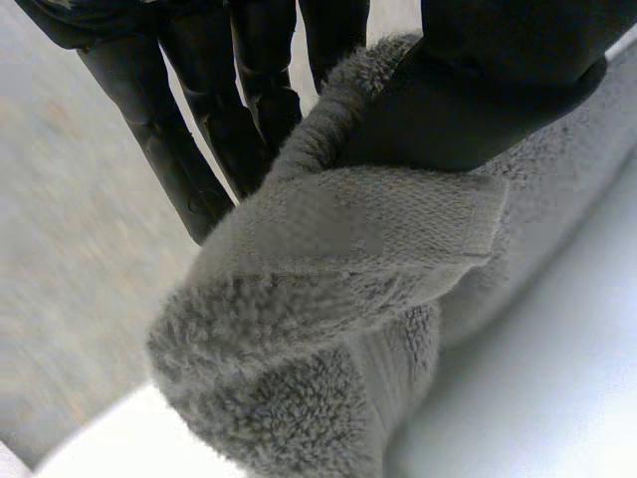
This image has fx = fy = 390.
Let me know the depth of point [62, 463]. [inches] No need to be exact. 21 inches.
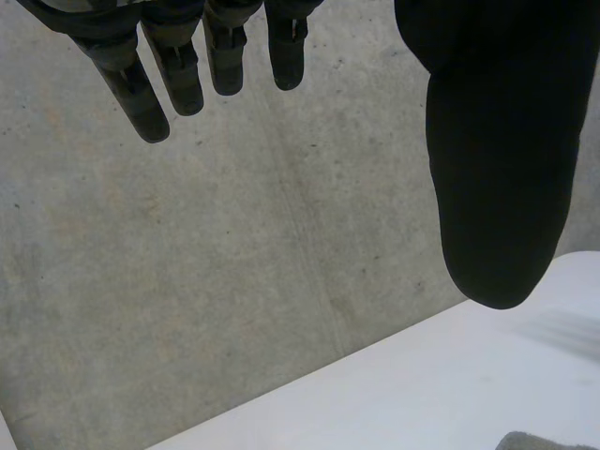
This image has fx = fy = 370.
Let me know the depth of point [576, 210]. [inches] No need to be exact. 36 inches.
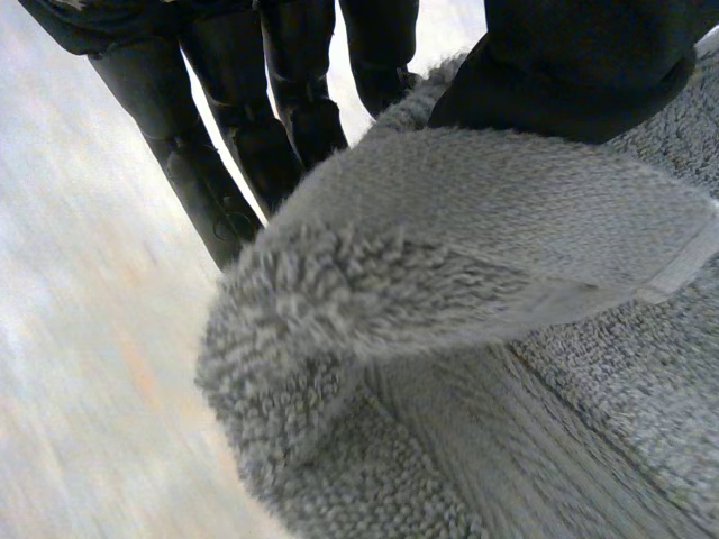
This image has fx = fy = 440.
Let me know the depth of point [84, 241]. [inches] No need to be exact. 23 inches.
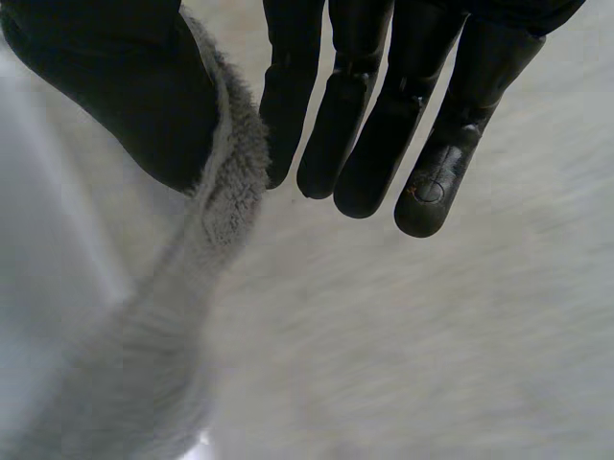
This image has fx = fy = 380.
Let me know the depth of point [276, 197]. [inches] No need to be exact. 23 inches.
